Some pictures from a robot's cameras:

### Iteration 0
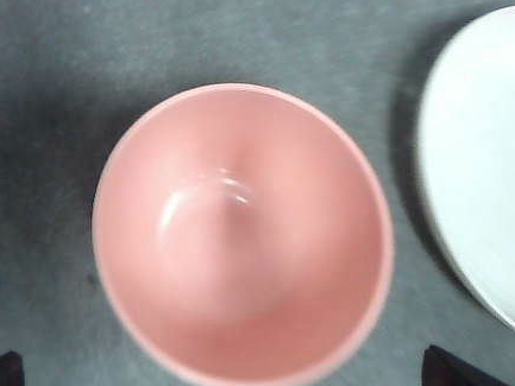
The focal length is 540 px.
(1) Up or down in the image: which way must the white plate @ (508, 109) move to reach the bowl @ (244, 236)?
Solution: down

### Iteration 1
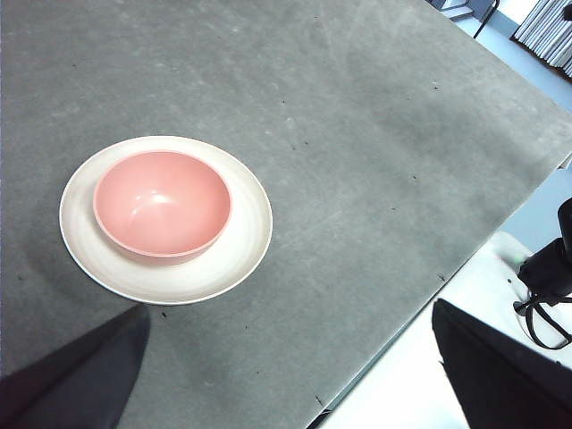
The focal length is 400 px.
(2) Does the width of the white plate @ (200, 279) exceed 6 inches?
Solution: yep
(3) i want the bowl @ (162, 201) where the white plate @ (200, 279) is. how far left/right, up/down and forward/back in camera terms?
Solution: right by 1.9 inches, then down by 3.0 inches, then back by 1.4 inches
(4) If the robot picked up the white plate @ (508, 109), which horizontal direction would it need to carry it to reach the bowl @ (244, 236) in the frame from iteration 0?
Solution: left
